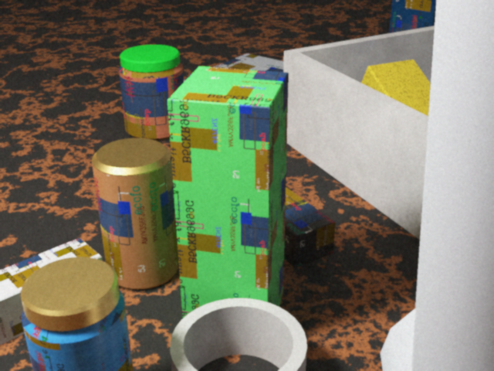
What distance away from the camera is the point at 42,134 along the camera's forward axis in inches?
34.16

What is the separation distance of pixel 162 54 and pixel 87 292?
501 mm

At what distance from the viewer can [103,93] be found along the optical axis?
100.4cm

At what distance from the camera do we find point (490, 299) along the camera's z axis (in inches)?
9.80

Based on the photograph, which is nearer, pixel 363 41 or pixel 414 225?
pixel 414 225

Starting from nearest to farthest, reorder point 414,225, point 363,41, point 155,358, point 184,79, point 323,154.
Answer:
point 155,358
point 414,225
point 323,154
point 363,41
point 184,79

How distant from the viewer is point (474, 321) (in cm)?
25.7

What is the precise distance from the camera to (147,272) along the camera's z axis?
21.90 inches

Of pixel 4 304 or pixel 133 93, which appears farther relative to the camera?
pixel 133 93

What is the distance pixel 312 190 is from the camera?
28.55 inches

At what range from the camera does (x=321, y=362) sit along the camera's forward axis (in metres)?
0.489

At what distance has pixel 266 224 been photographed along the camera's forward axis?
1.466 ft

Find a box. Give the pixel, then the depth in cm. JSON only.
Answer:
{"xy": [230, 184], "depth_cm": 43.8}

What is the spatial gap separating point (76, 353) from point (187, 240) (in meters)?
0.128

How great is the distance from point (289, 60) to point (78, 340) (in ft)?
1.657

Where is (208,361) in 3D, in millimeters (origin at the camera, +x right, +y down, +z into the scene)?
(-29, 135, 489)

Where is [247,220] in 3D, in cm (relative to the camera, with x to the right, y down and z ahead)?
(0.0, 2.5, 44.9)

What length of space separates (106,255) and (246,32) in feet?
2.764
